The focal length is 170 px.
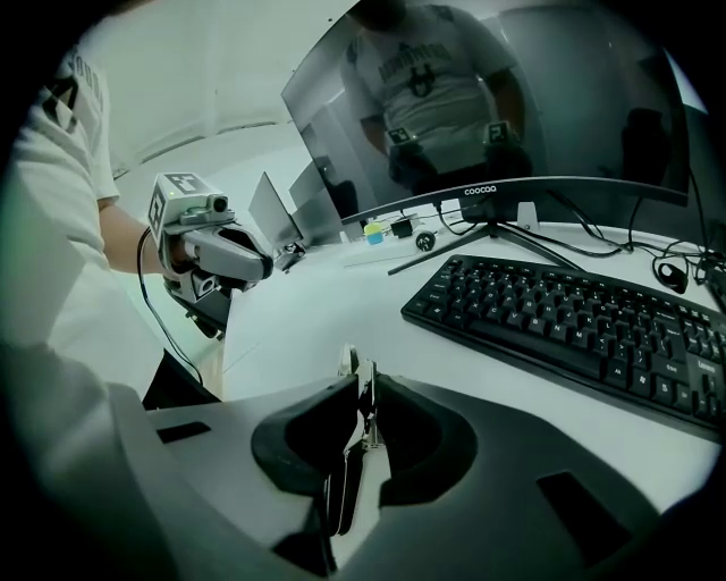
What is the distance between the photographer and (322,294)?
377mm

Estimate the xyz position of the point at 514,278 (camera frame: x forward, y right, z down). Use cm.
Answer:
(15.5, 16.6, -1.4)

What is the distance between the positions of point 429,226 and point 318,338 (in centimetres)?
40.2

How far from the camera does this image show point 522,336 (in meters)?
0.108

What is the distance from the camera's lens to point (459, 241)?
11.33 inches

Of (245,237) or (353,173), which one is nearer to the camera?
(245,237)

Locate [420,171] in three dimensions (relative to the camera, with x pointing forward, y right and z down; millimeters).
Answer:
(226, 84, -184)

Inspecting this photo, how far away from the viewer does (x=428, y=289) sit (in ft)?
0.683

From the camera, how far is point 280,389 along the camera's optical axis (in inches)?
7.33

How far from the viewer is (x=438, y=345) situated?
0.525 feet

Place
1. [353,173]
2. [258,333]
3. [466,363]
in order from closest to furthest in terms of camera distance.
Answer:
[466,363], [353,173], [258,333]

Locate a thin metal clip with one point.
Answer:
[364,412]

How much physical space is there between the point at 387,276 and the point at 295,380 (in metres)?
0.236

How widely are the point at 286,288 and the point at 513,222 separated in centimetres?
64.3

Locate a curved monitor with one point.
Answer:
[500,102]

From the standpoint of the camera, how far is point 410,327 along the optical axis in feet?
0.644

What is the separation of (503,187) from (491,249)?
10.6cm

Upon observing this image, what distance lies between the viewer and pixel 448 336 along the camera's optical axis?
6.15 inches

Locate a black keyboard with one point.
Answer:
(568,313)

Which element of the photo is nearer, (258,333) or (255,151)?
(258,333)
